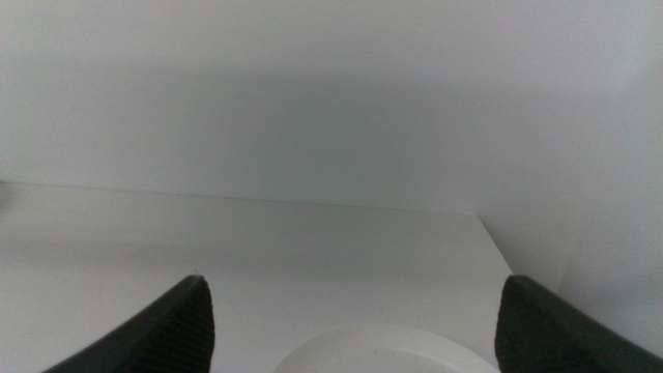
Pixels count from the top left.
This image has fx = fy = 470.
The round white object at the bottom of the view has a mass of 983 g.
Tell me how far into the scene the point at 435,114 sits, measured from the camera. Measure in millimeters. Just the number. 626
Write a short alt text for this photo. A gripper's two dark fingers reach toward a round white dish on a pale surface.
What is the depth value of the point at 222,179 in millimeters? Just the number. 668
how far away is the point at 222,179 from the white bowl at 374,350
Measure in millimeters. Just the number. 369
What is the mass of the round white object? The round white object has a mass of 983 g.
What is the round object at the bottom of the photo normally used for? Probably holding or serving food
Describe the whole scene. Two dark gripper fingers come in from the lower left and lower right corners. Between them, the rim of a round white object, like a plate or bowl, shows at the bottom edge. It sits on a plain pale surface with smooth, light grey walls behind it and to the right.
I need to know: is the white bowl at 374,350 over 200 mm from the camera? Yes
